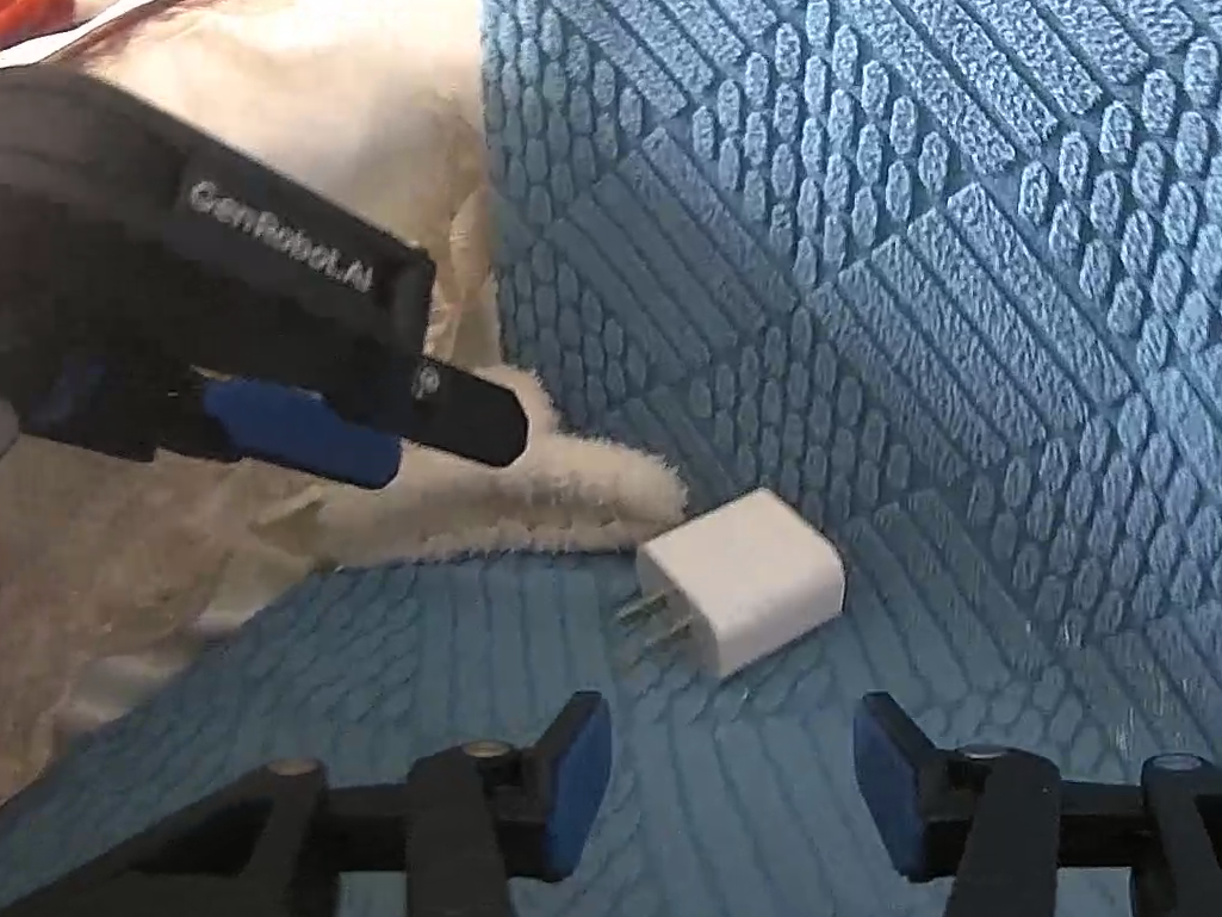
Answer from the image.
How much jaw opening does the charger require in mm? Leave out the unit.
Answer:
48
